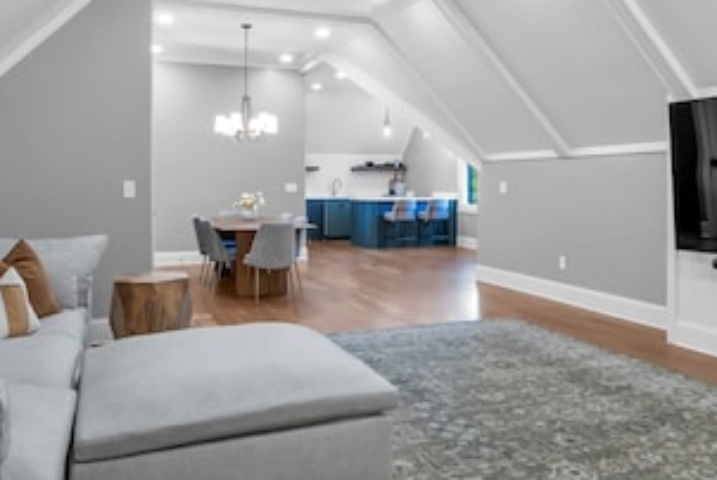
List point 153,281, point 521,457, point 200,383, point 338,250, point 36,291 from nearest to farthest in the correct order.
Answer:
point 200,383
point 521,457
point 36,291
point 153,281
point 338,250

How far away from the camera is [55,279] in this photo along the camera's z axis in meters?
4.07

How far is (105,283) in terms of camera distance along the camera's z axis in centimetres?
509

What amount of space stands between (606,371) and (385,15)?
4210mm

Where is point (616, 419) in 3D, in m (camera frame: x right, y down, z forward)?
(1.28, 0.87, 3.48)

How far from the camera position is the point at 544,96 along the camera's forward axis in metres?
5.96

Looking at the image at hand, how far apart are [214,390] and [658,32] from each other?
369 centimetres

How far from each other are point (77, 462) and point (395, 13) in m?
5.50

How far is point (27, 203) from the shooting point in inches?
193

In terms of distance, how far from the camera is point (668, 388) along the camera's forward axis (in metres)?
3.96

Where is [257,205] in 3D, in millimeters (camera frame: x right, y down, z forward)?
(-1314, -481, 8938)

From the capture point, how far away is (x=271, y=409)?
7.96 feet

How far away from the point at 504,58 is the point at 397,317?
2.46 meters

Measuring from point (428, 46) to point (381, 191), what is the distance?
698 centimetres

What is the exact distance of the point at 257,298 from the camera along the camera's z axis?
23.0 ft

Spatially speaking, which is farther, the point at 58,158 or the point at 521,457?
the point at 58,158

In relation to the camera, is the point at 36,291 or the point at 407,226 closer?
the point at 36,291

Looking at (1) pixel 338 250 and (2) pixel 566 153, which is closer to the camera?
(2) pixel 566 153

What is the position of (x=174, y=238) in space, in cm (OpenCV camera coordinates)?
(-269, -6, 1010)

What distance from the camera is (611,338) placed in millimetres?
5173

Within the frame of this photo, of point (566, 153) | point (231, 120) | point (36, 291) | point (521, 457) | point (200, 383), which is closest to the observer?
point (200, 383)

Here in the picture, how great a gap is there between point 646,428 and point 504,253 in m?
4.28

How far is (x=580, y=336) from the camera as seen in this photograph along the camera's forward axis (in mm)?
5222
